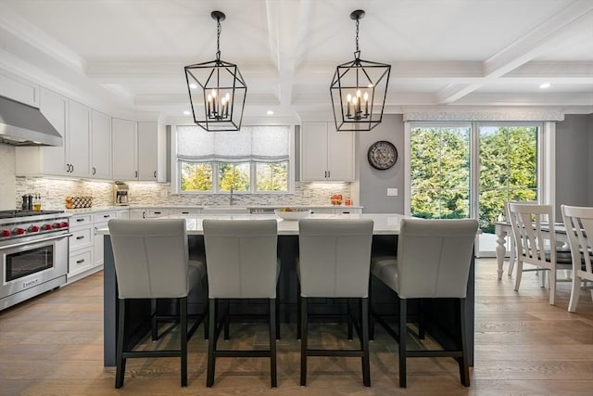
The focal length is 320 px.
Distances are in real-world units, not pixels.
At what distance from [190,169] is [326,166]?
2.54 meters

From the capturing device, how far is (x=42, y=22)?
2945 mm

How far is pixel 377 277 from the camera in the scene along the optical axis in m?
2.43

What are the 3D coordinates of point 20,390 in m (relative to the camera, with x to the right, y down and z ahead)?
(-1.63, 1.14, 1.92)

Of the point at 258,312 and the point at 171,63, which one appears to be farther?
the point at 171,63

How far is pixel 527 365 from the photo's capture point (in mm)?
2180

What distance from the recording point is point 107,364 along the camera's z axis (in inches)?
86.0

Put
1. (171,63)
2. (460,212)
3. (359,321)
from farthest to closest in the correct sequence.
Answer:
(460,212) → (171,63) → (359,321)

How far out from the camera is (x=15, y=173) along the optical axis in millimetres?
3949

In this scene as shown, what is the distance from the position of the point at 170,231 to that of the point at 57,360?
135 cm

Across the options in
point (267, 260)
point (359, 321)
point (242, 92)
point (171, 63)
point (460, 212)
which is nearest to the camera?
point (267, 260)

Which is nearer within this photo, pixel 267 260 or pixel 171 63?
pixel 267 260

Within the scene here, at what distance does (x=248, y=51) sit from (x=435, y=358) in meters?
3.38

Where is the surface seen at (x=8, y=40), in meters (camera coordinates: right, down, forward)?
(-2.67, -1.46, 3.00)

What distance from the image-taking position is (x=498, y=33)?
3199mm

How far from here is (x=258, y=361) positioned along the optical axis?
7.36 feet

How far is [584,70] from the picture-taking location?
3.92 m

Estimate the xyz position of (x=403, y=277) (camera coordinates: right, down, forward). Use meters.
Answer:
(0.65, 0.49, 1.98)

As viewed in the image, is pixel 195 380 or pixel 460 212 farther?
pixel 460 212

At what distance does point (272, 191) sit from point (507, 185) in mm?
4093

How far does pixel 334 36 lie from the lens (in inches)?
128

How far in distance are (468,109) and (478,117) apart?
23 cm

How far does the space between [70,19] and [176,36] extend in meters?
0.89
